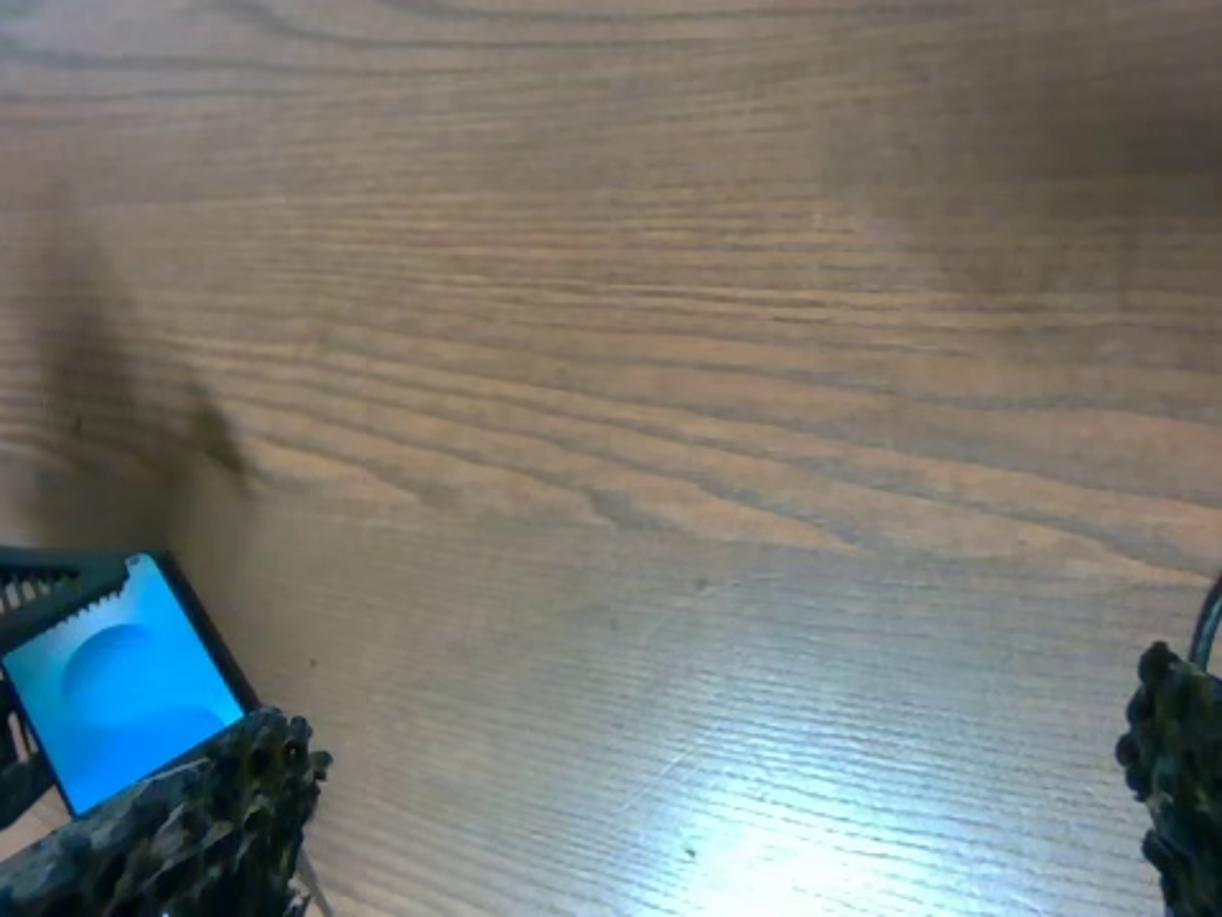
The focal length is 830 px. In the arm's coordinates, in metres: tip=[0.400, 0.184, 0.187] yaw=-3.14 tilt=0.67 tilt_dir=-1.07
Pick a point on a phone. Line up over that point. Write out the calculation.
Phone: at (128, 683)
Going straight down, the gripper lands at: (893, 645)
Offset right in the image ≈ -0.332 m
Offset up in the image ≈ -0.027 m
Image right, in the arm's axes = (cos(yaw), sin(yaw)) = (cos(-3.14), sin(-3.14)) = (-1.000, -0.002)
Image up, in the arm's axes = (-sin(yaw), cos(yaw)) = (0.002, -1.000)
Move = offset right * image right + offset up * image up = -0.332 * (-1.000, -0.002) + (-0.027) * (0.002, -1.000) = (0.332, 0.028) m
Target = tip + move = (0.400, 0.184) + (0.332, 0.028) = (0.732, 0.212) m
Length of the move = sqrt(0.332^2 + 0.028^2) = 0.333 m
Lined up already (within 0.02 m)? 0.333 >= 0.02, so no
